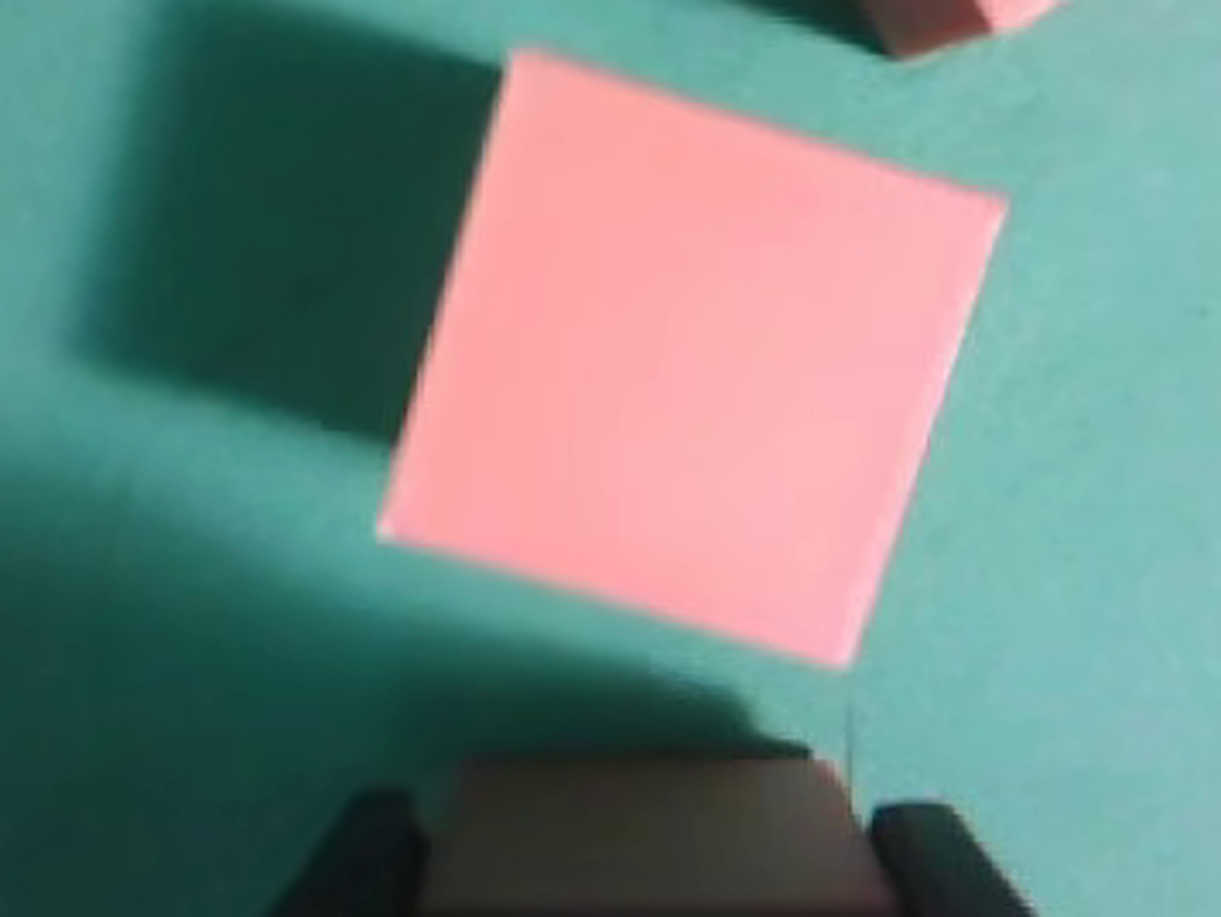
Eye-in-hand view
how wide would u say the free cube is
30 mm
